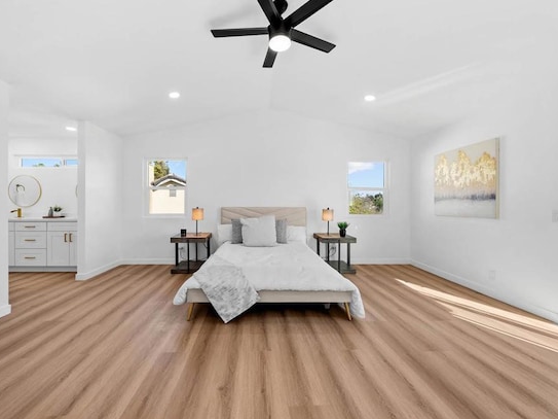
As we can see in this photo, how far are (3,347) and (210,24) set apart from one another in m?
3.20

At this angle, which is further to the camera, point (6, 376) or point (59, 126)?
point (59, 126)

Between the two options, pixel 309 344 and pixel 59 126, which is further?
pixel 59 126

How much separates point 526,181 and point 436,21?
202 centimetres

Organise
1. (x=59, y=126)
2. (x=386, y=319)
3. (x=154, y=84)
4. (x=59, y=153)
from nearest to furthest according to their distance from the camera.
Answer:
(x=386, y=319), (x=154, y=84), (x=59, y=126), (x=59, y=153)

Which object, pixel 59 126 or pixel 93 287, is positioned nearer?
pixel 93 287

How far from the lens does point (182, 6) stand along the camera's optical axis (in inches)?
90.0

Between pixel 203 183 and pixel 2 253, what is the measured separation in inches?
121

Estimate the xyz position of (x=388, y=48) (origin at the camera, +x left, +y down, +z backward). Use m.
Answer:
(-1.09, -1.60, -2.88)

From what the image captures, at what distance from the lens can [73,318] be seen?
8.67 feet

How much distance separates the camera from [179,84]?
363 cm

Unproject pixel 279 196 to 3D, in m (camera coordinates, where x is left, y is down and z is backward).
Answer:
(0.01, -0.25, -5.34)

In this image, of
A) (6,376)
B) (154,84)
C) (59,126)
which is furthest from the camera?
(59,126)

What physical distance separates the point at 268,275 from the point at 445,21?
8.83 feet

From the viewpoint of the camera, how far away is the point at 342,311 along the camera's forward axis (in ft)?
9.97

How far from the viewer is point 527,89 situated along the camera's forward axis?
3.14 m

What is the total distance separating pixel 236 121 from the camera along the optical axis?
5346mm

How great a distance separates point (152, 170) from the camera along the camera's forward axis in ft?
17.6

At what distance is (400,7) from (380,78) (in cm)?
121

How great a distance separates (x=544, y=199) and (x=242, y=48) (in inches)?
138

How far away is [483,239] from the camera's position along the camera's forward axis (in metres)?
3.76

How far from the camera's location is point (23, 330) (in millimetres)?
2352

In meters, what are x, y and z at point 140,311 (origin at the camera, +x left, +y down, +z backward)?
(1.47, 1.08, -2.88)
